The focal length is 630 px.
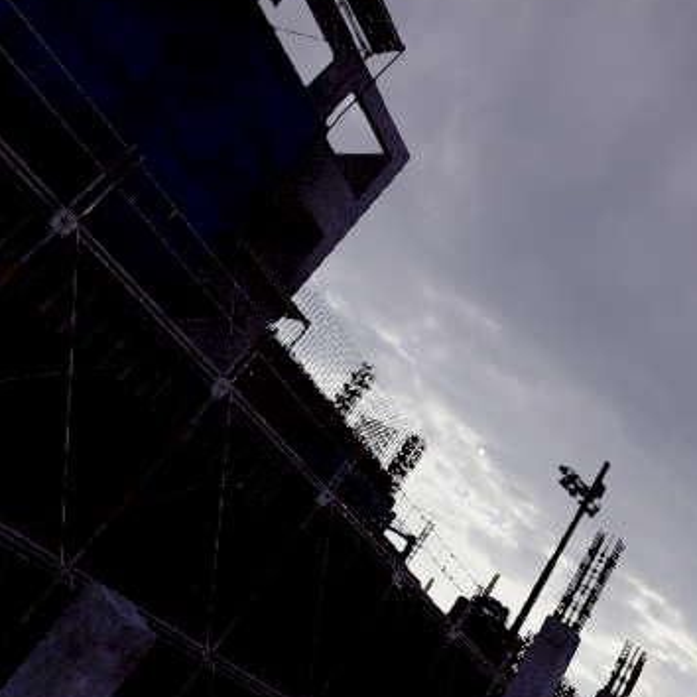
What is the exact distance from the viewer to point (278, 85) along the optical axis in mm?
16167

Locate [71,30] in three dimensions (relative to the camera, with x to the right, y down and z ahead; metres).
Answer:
(-5.78, -6.66, 12.43)

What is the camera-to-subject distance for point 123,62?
13.3 m

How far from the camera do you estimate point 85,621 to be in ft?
19.7

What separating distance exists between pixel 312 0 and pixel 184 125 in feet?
22.5

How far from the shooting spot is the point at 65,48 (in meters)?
12.4

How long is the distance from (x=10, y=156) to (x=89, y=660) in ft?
21.3

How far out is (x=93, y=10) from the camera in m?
12.6

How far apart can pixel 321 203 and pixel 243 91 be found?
17.8 ft

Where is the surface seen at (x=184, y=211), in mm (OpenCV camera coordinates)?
(-4094, -3433, 15133)

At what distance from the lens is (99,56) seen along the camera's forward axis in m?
12.9

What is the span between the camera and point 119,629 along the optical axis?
5.95 m

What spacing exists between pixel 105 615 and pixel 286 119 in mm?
13781

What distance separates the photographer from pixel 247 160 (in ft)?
52.7

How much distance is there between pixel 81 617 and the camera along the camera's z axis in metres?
6.04

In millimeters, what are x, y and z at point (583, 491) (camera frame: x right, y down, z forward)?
(11377, 6813, 32017)
